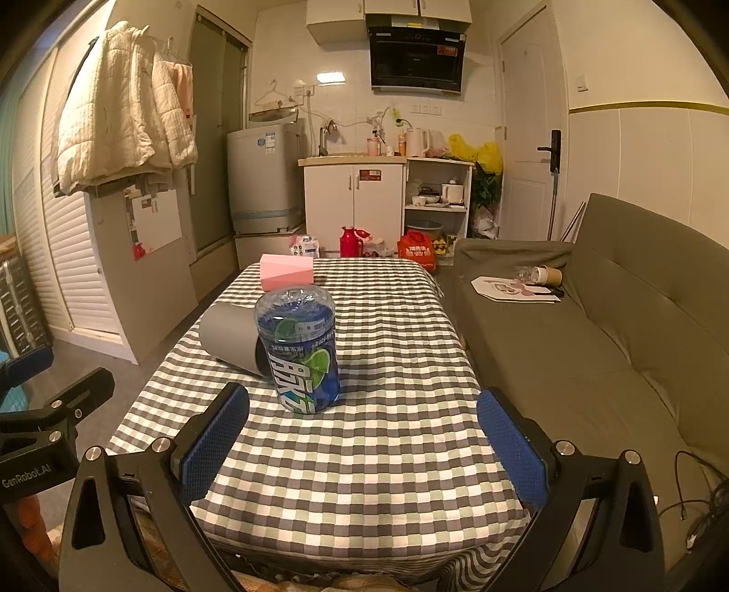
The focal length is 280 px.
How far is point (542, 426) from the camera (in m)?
0.44
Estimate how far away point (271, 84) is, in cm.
175.6
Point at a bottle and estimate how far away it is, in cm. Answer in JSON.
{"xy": [295, 319], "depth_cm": 22.0}
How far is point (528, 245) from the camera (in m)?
1.03
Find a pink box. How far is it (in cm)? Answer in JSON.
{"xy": [279, 270], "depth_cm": 47.1}
